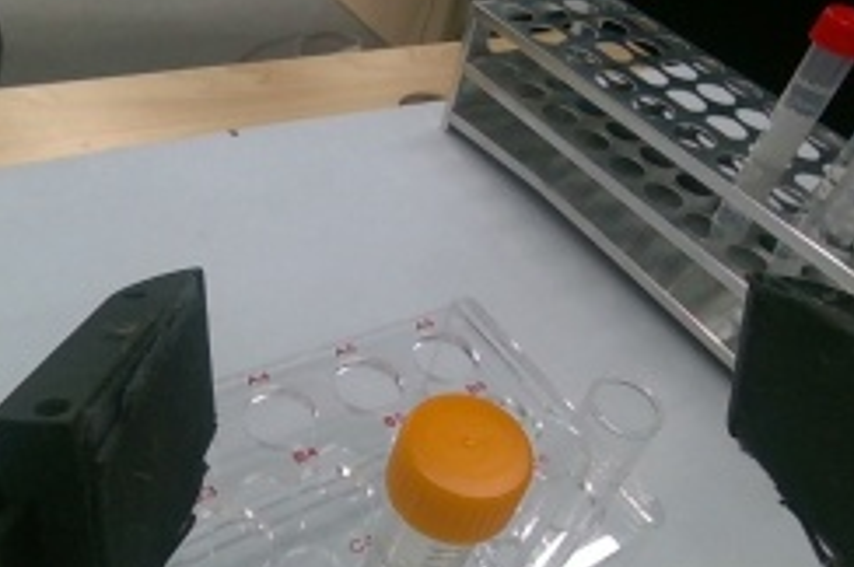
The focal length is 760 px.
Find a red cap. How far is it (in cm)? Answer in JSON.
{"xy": [845, 29], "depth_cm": 26.9}
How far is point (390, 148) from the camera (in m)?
0.402
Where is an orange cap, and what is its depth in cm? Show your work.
Position in the image: (460, 467)
Opposite edges: (427, 532), (491, 404)
Apparent span = √((491 - 427)² + (532 - 404)²) = 143 px
True span ≈ 2.2 cm
Distance from the camera = focal length · true span / apparent span = 760 · 2.2 / 143 = 11.7 cm
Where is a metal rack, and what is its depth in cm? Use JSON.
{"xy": [621, 120], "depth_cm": 32.7}
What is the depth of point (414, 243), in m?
0.347
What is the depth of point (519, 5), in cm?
39.0
